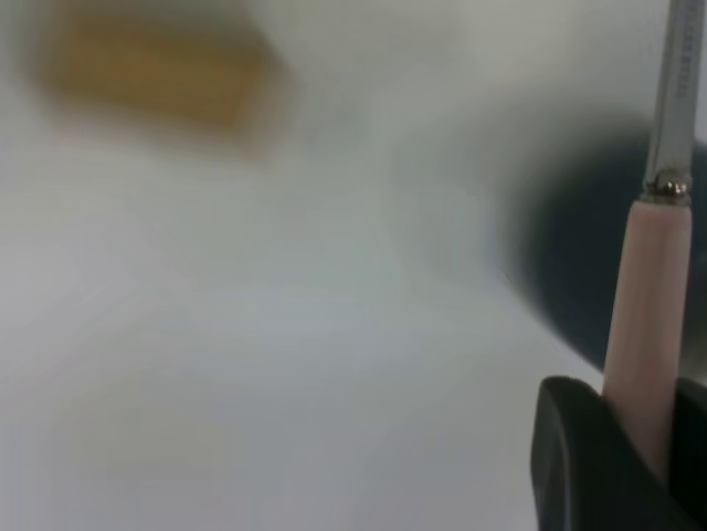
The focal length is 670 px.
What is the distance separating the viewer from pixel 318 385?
32.6cm

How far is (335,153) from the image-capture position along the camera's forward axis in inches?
10.31

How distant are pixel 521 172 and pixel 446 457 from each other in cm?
17.7

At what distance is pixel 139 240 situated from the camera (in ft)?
0.837

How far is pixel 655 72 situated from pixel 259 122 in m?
0.170

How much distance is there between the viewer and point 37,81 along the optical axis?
8.45 inches

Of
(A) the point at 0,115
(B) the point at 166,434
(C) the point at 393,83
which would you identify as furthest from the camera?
(B) the point at 166,434

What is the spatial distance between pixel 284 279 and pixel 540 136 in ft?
0.408

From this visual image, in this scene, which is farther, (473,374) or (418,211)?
(473,374)

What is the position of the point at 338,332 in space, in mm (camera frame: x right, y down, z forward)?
(-10, 27, 311)

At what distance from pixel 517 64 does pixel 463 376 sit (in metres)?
0.162

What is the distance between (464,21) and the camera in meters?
0.251

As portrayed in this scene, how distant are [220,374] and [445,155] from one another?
0.138 m

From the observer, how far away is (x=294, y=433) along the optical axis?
1.108ft

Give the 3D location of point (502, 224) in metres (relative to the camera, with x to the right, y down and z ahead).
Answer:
(0.064, -0.022, 0.307)

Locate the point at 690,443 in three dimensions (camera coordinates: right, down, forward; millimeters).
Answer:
(55, 28, 113)

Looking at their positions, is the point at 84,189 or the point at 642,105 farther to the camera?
the point at 642,105

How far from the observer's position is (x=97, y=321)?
0.268 m

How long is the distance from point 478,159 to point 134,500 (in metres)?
0.227

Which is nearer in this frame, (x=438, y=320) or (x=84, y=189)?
(x=84, y=189)

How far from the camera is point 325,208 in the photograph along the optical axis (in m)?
0.274

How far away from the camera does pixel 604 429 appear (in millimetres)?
104

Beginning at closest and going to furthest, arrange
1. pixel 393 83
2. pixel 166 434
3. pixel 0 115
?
pixel 0 115, pixel 393 83, pixel 166 434
